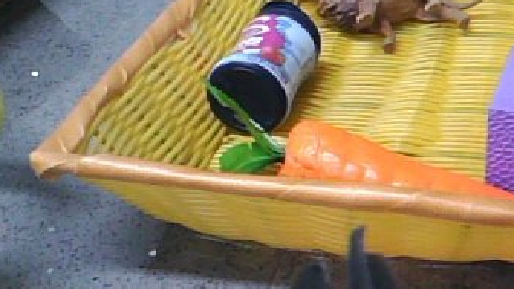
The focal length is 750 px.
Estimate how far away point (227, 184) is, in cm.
29.5
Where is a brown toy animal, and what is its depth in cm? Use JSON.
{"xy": [377, 6], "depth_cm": 49.5}
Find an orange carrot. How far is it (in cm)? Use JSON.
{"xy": [323, 152], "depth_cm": 34.3}
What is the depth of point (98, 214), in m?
0.388
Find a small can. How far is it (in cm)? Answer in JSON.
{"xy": [271, 60], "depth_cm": 40.6}
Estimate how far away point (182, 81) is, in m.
0.415
